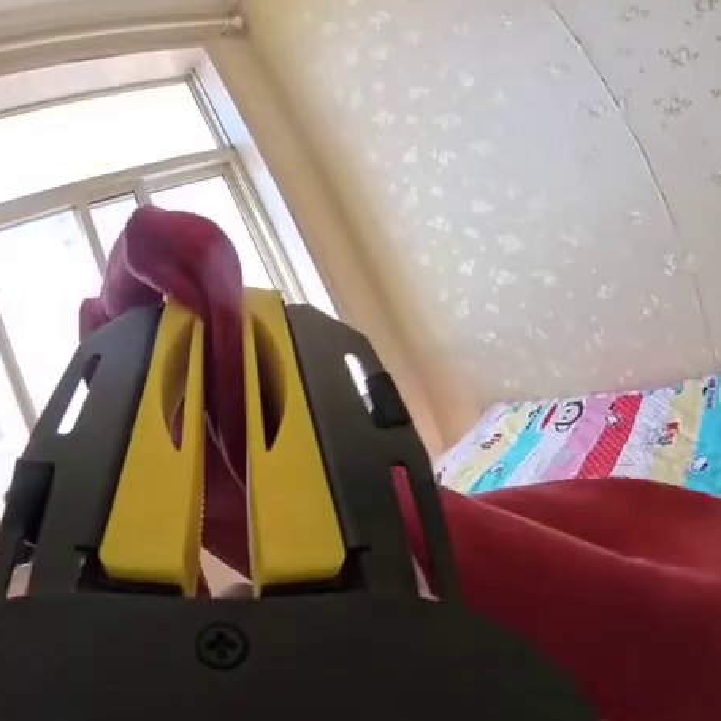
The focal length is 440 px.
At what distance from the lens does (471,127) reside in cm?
172.9

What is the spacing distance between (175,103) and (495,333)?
2.23 m

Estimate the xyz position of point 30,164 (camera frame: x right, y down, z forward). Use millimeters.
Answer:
(-1642, -1007, 1666)

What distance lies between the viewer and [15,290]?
1.58m

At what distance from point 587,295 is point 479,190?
0.63 metres

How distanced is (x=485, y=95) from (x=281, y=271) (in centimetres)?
141.6

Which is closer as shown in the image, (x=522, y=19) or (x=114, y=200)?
(x=522, y=19)

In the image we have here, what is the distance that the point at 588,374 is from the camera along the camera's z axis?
1.86m

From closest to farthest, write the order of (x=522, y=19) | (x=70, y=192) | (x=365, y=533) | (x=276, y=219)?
(x=365, y=533), (x=522, y=19), (x=70, y=192), (x=276, y=219)

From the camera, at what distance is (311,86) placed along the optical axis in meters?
2.14

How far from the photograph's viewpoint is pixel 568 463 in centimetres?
152.6

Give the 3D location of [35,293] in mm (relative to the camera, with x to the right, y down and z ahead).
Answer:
(-1485, -285, 1642)

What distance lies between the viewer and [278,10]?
1.98 metres

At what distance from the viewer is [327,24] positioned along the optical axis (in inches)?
73.22

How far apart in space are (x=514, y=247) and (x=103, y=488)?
2011mm

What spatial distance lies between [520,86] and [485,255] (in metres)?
0.74

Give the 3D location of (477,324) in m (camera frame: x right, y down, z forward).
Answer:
(0.576, -0.165, 2.178)

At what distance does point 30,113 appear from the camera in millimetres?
1669

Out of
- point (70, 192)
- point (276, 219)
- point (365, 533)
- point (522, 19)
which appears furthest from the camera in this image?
point (276, 219)

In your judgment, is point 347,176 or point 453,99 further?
point 347,176

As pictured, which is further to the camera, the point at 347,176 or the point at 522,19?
the point at 347,176

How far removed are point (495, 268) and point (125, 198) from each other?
1.87m

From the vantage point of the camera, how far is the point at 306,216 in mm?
2344
